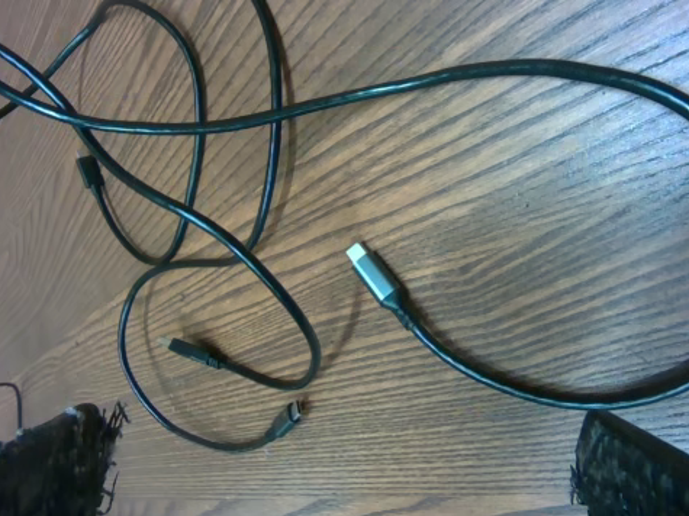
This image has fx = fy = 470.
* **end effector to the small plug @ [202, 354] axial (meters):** 0.164
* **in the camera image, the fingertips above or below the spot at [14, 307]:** below
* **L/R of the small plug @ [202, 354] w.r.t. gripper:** left
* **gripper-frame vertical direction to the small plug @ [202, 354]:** down
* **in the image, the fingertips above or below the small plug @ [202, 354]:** below
